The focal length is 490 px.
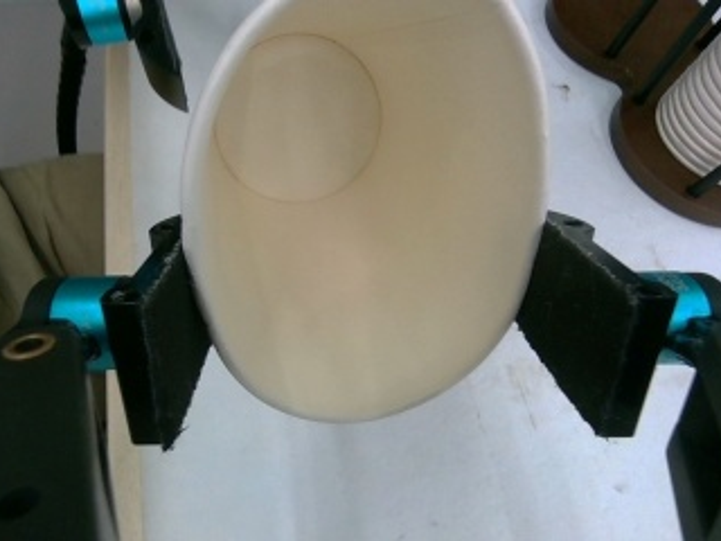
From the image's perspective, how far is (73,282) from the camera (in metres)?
0.083

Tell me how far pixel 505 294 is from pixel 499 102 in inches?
1.64

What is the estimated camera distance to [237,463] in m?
0.193

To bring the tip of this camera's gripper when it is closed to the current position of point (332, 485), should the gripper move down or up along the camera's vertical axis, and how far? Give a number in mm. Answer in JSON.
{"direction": "down", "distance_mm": 79}

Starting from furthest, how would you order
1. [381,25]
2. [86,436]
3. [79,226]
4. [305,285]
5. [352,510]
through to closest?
[79,226], [352,510], [305,285], [381,25], [86,436]

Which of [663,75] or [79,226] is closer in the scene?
[663,75]

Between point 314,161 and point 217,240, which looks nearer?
point 217,240

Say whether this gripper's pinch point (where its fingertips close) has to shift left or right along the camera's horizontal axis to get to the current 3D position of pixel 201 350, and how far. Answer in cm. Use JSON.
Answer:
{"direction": "left", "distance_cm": 3.2}

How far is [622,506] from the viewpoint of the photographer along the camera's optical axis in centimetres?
20.7

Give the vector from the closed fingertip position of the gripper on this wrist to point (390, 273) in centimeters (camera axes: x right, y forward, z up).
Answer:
(0.8, 2.9, 0.5)

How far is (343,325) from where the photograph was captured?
0.129 m

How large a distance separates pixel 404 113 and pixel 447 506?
0.152 metres

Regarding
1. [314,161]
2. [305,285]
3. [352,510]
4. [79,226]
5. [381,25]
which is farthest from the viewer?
[79,226]

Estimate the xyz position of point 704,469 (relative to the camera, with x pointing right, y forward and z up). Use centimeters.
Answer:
(4.8, 7.2, -2.8)

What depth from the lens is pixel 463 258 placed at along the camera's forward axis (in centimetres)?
12.6

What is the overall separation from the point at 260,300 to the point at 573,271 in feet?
0.225

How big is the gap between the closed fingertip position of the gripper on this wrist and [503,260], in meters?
0.033

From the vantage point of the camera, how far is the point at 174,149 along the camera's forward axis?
254 mm

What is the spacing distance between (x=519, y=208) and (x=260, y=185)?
87mm

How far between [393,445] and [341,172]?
0.115 meters

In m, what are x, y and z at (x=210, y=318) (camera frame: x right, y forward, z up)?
(-0.029, 0.091, -0.009)

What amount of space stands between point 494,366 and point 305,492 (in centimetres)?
9.9

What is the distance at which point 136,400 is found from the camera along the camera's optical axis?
0.077m

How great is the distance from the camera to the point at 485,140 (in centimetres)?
11.1

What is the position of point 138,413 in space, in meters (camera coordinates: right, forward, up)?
(-0.036, 0.078, -0.023)

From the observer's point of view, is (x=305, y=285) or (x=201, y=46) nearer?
(x=305, y=285)

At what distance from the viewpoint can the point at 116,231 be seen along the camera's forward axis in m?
0.231
